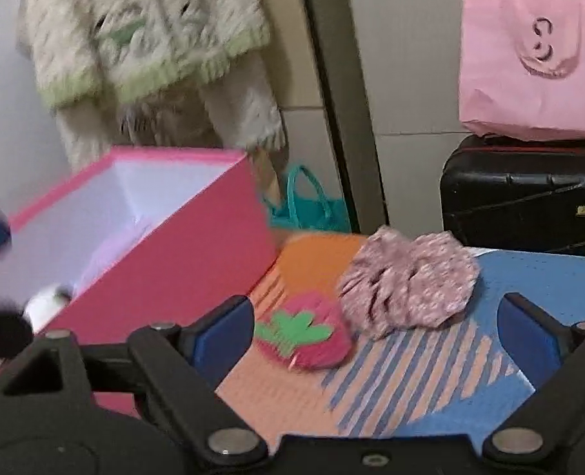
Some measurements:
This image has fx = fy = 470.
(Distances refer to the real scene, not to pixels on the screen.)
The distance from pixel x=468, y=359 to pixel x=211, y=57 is 94.9 centimeters.
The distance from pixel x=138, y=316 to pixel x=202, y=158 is 16.7 centimeters.
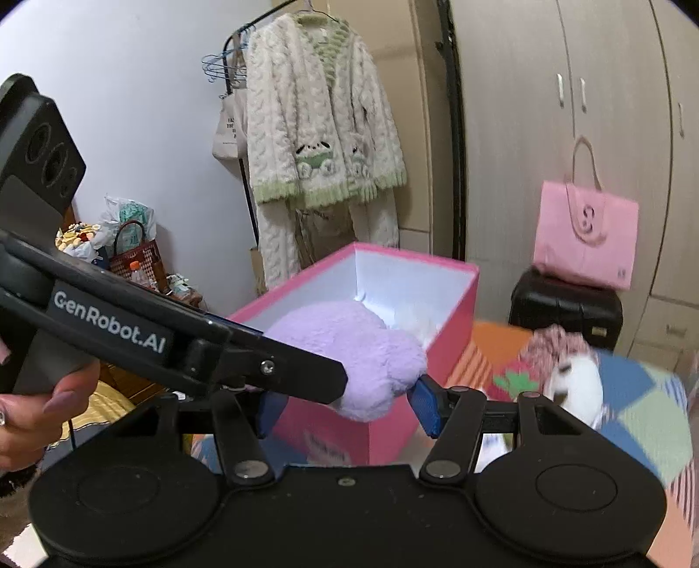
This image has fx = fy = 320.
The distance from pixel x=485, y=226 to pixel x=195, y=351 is 107.8 centimeters.
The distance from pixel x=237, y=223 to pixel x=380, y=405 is 150.5 centimeters.
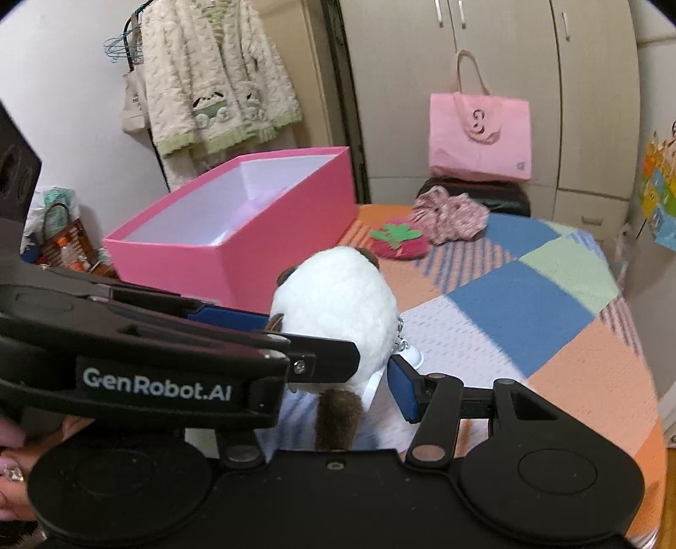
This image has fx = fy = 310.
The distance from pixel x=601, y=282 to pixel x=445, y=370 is 23.7 centimeters.
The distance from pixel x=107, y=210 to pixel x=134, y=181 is 19.4 centimeters.
